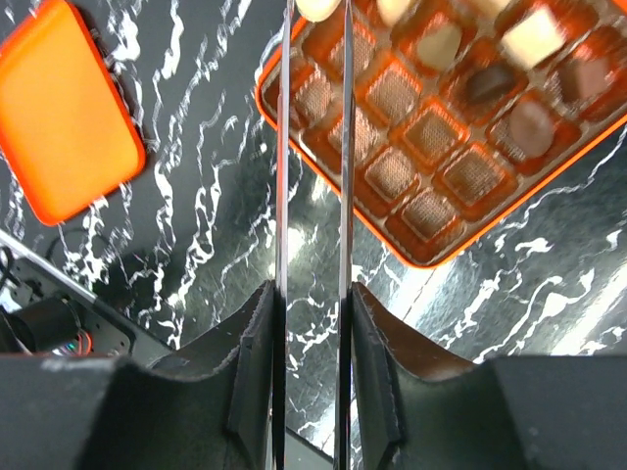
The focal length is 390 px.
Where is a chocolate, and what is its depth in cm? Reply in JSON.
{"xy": [532, 132], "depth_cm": 25.0}
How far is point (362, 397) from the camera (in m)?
0.098
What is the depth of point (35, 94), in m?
0.419
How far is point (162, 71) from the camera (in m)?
0.359
